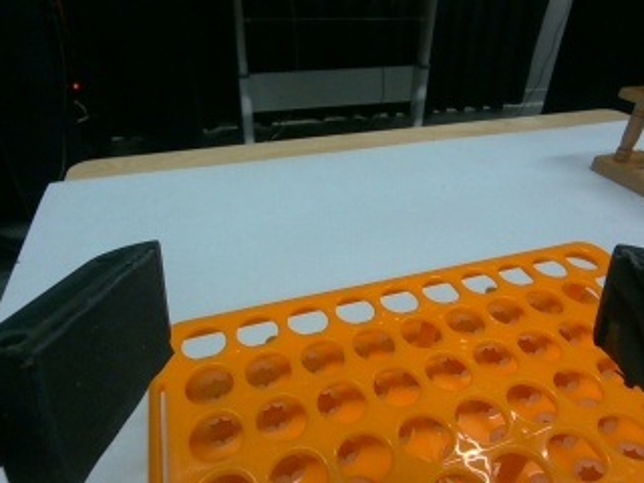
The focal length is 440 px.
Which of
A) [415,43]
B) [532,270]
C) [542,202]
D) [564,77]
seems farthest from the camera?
[415,43]

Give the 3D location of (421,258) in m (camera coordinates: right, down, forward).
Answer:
(0.074, 0.013, 0.320)

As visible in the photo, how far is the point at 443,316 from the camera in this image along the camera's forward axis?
7.81 inches

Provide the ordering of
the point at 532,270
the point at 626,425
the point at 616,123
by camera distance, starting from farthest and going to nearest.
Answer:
the point at 616,123 → the point at 532,270 → the point at 626,425

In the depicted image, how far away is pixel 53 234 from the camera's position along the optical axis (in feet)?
1.126

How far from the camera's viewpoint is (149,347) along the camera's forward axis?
81mm

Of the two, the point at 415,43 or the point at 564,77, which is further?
the point at 415,43

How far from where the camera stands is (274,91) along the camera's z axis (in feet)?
5.815

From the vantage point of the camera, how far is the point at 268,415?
0.163 metres

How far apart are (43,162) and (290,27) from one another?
3.546ft

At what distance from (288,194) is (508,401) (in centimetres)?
27.7

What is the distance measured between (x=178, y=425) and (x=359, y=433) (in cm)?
6.3

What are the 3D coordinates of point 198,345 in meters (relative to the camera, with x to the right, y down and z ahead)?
(-0.057, 0.048, 0.203)

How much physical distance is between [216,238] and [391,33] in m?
1.917

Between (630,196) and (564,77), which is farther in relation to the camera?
(564,77)

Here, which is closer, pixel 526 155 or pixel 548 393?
pixel 548 393

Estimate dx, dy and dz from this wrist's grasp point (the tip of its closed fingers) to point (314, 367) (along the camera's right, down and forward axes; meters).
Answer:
(-0.017, 0.045, 0.069)

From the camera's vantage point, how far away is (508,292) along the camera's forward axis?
213 mm

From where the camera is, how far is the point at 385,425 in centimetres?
15.3

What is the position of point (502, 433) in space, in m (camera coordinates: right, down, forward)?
(0.064, 0.068, 0.151)

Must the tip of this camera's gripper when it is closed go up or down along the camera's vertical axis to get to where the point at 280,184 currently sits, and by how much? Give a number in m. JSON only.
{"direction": "up", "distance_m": 0.062}

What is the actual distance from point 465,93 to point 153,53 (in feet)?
5.550

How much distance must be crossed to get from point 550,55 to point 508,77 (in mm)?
305

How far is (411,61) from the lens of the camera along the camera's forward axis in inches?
76.78

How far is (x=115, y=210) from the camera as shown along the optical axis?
0.374 m

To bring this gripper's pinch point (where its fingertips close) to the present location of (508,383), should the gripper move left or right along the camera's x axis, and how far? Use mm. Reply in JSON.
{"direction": "right", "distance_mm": 59}

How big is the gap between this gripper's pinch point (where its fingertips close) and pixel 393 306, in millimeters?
130
